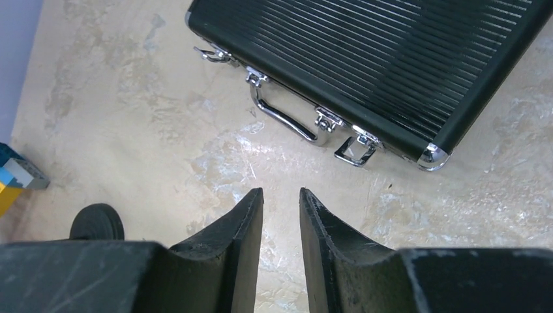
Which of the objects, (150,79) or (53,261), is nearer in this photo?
(53,261)

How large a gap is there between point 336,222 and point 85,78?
1.812 ft

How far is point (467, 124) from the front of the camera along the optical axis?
19.1 centimetres

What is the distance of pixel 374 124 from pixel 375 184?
0.079m

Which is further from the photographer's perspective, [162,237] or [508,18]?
[162,237]

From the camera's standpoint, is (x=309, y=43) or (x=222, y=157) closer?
(x=309, y=43)

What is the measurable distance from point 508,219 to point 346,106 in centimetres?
16.0

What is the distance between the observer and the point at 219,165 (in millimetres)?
350

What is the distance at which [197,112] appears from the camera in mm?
372

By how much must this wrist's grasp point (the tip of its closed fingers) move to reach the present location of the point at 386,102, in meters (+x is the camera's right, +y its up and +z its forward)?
(0.080, 0.070, 0.063)

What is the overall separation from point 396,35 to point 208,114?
0.783 ft

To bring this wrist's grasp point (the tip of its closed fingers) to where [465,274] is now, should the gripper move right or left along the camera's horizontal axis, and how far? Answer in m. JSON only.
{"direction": "right", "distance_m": 0.023}

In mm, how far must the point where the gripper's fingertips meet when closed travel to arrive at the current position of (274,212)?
167

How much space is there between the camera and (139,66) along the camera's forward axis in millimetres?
430

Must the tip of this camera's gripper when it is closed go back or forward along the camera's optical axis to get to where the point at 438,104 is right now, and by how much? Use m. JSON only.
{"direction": "forward", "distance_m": 0.048}

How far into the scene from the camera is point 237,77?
0.351 meters

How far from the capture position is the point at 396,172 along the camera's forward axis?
0.265 meters

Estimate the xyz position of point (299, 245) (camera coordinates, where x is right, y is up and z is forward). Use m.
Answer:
(0.019, -0.089, 0.297)

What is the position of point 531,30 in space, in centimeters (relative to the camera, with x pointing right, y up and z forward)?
(16.2, 8.4, 18.2)

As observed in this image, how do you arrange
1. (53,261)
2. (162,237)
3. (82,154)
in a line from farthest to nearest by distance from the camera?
1. (82,154)
2. (162,237)
3. (53,261)

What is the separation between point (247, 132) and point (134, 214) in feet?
0.700

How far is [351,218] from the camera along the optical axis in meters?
0.277

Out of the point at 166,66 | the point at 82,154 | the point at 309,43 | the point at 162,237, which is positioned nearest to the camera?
the point at 309,43

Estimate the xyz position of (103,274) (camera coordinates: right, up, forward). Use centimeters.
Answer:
(-2.0, -1.3, 3.2)

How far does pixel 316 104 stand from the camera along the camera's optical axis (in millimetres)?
266

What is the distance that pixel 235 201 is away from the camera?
1.098ft

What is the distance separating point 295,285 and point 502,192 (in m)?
0.207
